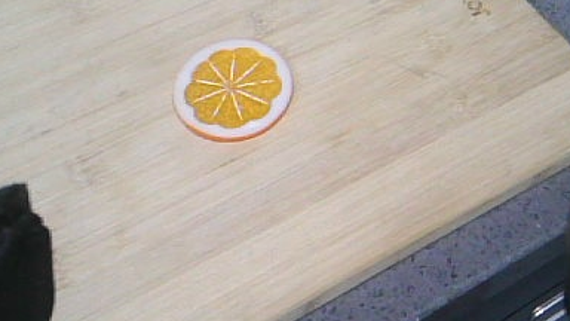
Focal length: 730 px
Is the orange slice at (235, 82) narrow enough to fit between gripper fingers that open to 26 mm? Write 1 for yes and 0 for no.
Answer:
0
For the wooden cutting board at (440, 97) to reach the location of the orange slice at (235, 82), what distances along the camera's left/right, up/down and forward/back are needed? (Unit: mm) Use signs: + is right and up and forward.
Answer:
-99, +7, +4
